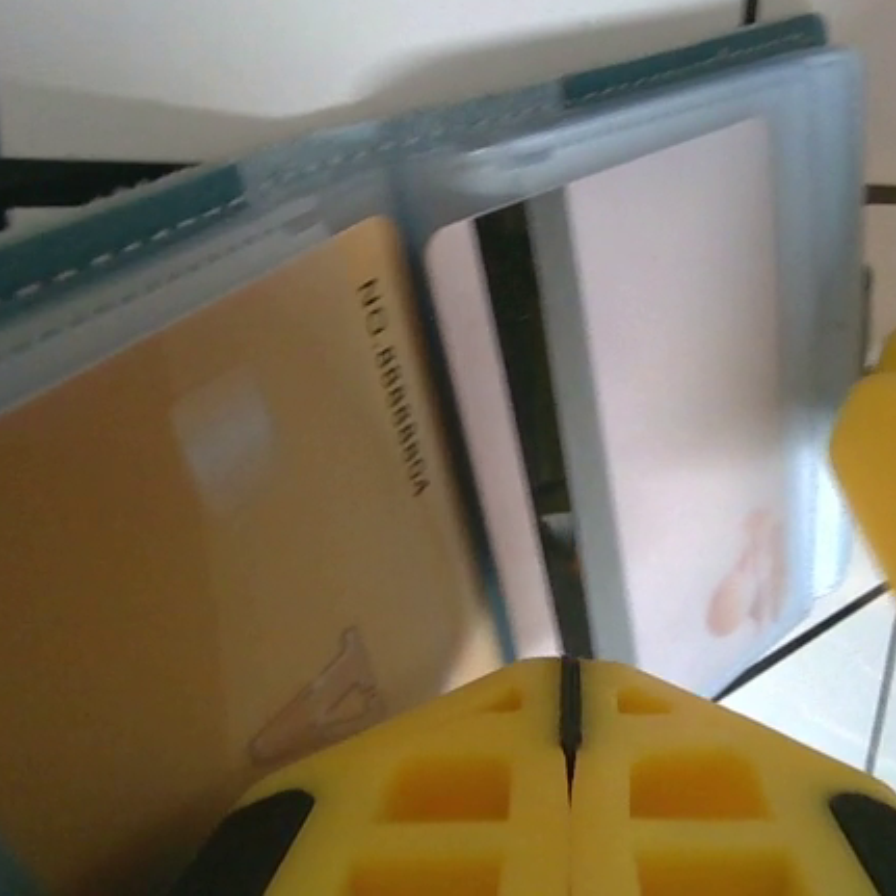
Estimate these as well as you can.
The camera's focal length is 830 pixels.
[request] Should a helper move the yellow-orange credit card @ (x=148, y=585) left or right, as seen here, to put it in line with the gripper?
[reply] right
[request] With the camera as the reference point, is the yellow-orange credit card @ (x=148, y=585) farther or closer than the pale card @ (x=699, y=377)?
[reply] closer
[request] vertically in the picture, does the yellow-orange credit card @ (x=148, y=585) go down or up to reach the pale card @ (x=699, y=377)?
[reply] up
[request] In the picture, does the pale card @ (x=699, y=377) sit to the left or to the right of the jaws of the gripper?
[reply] right
